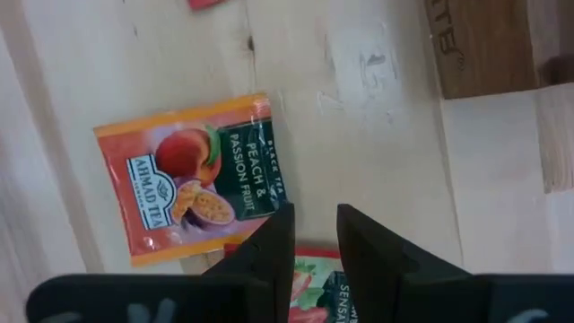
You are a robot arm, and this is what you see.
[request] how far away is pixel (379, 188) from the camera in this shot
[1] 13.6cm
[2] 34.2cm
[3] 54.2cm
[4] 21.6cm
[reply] [1]
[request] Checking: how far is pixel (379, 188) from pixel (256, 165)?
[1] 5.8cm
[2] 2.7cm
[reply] [1]
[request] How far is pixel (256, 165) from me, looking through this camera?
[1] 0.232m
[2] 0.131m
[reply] [2]
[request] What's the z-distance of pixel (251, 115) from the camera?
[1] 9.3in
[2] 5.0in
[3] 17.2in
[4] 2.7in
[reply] [2]
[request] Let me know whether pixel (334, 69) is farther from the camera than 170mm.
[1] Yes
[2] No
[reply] [2]
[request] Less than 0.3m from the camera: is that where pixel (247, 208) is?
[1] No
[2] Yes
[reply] [2]
